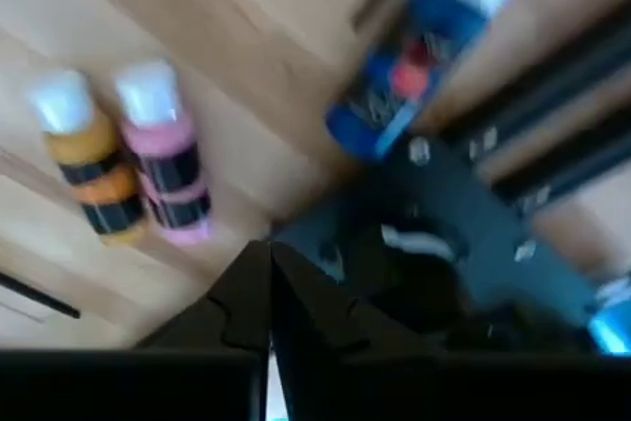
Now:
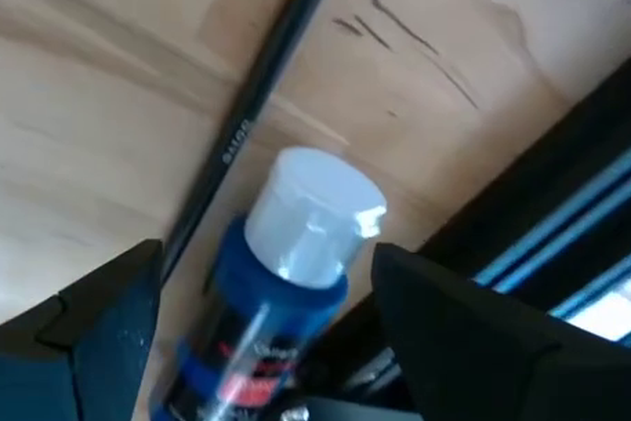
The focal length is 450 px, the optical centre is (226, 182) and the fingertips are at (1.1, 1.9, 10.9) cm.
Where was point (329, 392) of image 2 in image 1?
[447, 145]
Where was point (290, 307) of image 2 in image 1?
[451, 8]
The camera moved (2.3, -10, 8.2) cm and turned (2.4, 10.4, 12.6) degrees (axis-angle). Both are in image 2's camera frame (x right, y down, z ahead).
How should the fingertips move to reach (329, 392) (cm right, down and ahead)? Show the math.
Same point in image 1: (447, 145)
Lens distortion: small
Corrected for the turn = (447, 145) rotated by (-2.4, -10.4, -12.6) degrees = (343, 130)
Shift in y = 130 - 392 = -262 px
Pixels from centre = 130 - 182 = -52 px
Depth = (focal length * move down - pixels from centre * move ahead) / shift = (450 * (-10) - (-52) * 8.2) / (-262) = (-4500 - (-426.4)) / (-262) = -4073.6 / (-262) = 15.5 cm
Right of the camera = (x - centre x) * depth / focal length = (329 - 226) * 15.5 / 450 = 3.5 cm
Down from the camera = (y - centre y) * depth / focal length = (392 - 182) * 15.5 / 450 = 7.2 cm
Offset = (right, down, depth) - fingertips = (3.5, 7.2, 15.5) - (1.1, 1.9, 10.9) = (2.4, 5.3, 4.6) cm
Is that point where the fingertips would close? no
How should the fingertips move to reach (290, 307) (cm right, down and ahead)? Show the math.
Same point in image 1: (451, 8)
Lens distortion: small
Corrected for the turn = (451, 8) rotated by (-2.4, -10.4, -12.6) degrees = (317, 6)
Shift in y = 6 - 307 = -301 px
Pixels from centre = 6 - 182 = -176 px
Depth = (focal length * move down - pixels from centre * move ahead) / shift = (450 * (-10) - (-176) * 8.2) / (-301) = (-4500 - (-1443.2)) / (-301) = -3056.8 / (-301) = 10.2 cm
Right of the camera = (x - centre x) * depth / focal length = (290 - 226) * 10.2 / 450 = 1.5 cm
Down from the camera = (y - centre y) * depth / focal length = (307 - 182) * 10.2 / 450 = 2.8 cm
Offset = (right, down, depth) - fingertips = (1.5, 2.8, 10.2) - (1.1, 1.9, 10.9) = (0.4, 0.9, -0.7) cm
Is that point where the fingertips would close? yes
